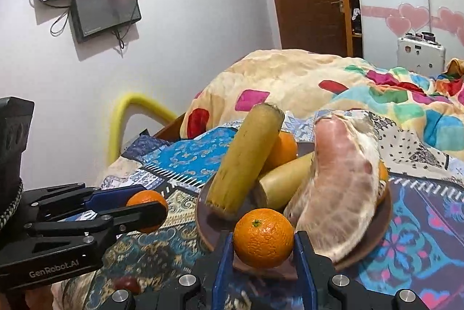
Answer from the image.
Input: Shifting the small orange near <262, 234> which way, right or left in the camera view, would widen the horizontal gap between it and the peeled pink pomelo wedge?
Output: left
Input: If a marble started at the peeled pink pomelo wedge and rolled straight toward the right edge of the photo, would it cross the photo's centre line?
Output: no
